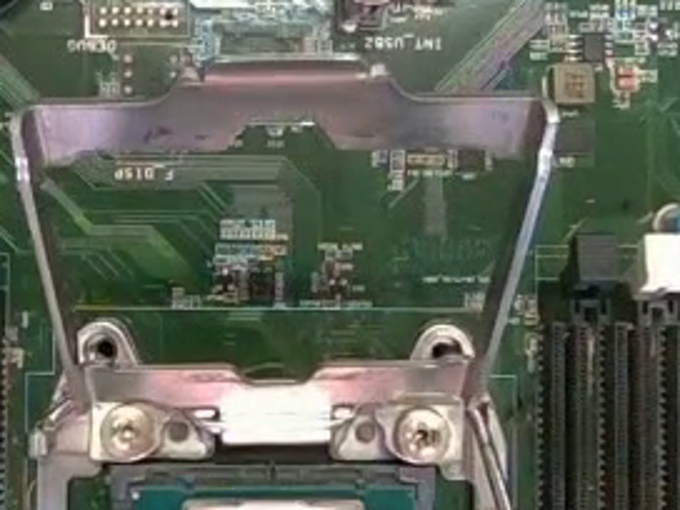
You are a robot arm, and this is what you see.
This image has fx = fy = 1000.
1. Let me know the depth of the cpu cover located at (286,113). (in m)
About 0.160 meters
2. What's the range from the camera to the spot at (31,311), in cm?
About 15.8 centimeters
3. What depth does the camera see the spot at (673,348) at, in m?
About 0.166 meters
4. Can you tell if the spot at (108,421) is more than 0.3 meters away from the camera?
Nope
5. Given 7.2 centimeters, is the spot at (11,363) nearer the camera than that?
Nope
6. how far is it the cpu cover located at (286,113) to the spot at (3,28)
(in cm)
About 4.9 centimeters
